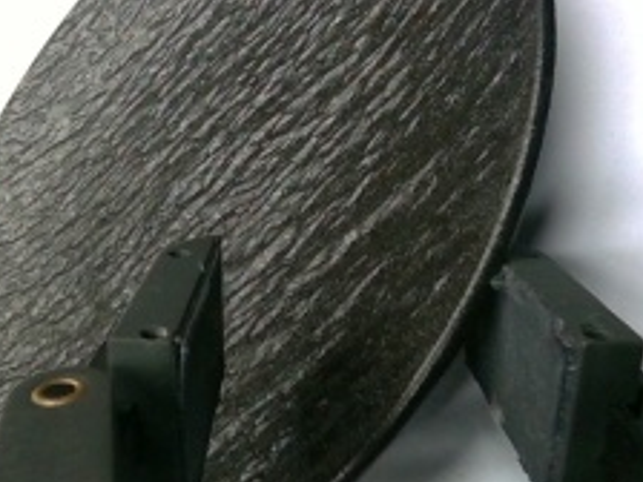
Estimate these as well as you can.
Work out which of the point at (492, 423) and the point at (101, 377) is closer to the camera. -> point at (101, 377)
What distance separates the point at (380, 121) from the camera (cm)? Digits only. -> 13.1
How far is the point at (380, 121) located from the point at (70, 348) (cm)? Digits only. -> 10.0
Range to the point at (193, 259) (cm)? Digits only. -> 9.2
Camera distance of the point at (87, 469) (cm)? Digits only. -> 5.7
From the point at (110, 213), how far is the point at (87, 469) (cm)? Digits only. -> 13.7
